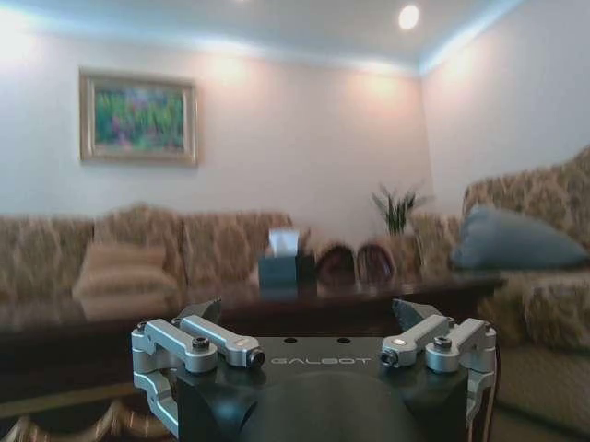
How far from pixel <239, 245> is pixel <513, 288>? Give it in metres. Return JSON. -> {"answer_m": 1.65}
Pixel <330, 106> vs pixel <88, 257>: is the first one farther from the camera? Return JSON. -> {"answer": true}
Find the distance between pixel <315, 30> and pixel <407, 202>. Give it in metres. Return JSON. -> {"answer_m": 1.66}
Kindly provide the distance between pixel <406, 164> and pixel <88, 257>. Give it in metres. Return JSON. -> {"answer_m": 2.73}
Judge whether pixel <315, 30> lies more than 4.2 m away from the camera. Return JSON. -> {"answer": false}
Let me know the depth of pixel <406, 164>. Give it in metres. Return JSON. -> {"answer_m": 3.40}
